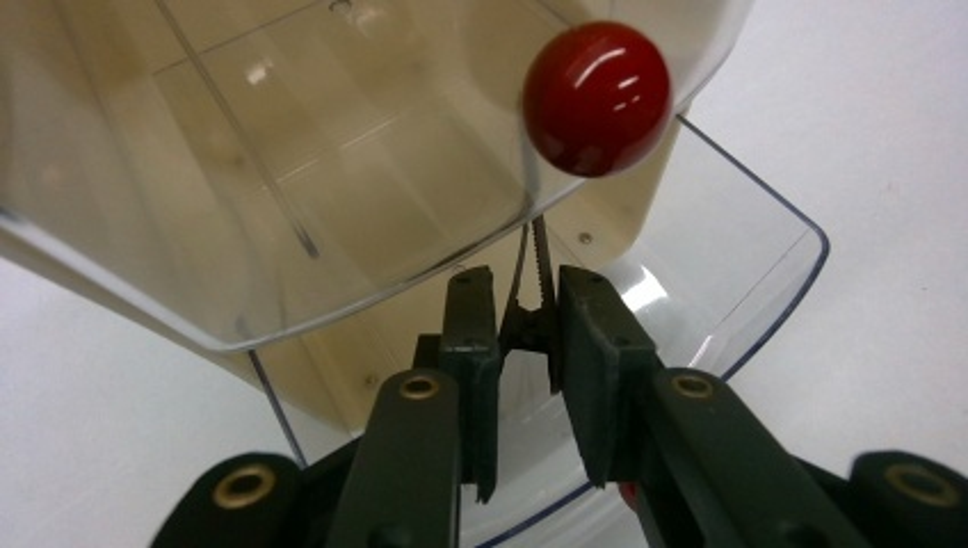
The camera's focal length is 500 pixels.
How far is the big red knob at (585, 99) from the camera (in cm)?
6.0
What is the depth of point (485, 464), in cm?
8.0
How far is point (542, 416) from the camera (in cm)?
17.9
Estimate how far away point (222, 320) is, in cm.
8.0
